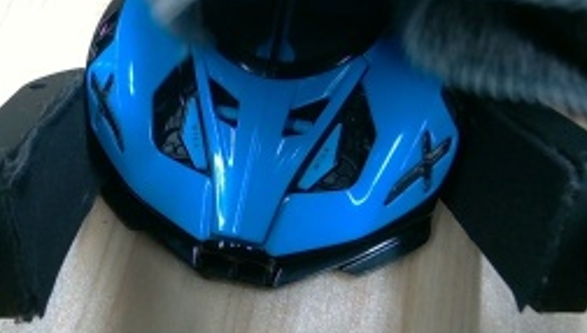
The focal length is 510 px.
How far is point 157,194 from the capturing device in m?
0.084

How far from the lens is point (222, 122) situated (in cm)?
8.3

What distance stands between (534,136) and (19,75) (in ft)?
0.343

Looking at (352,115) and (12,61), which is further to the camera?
(12,61)

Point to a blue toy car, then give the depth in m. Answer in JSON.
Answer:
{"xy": [271, 133], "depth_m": 0.083}

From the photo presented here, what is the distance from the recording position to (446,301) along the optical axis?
0.330 ft

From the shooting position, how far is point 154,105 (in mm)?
84

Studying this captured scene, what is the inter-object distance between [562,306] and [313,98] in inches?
1.85

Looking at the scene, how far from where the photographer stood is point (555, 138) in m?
0.076

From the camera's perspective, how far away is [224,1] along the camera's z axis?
8.5 centimetres

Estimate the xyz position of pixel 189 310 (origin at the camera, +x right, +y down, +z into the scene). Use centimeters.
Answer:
(-2.0, 2.7, 9.6)

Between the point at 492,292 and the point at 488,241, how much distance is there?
0.020 m

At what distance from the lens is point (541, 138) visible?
7.6 cm

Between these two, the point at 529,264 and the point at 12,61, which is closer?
the point at 529,264

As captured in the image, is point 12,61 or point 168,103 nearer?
point 168,103

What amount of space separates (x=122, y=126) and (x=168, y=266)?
30 mm

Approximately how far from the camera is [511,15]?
0.285 ft

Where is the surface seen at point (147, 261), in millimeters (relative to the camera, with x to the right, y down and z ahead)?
(-29, 19, 98)
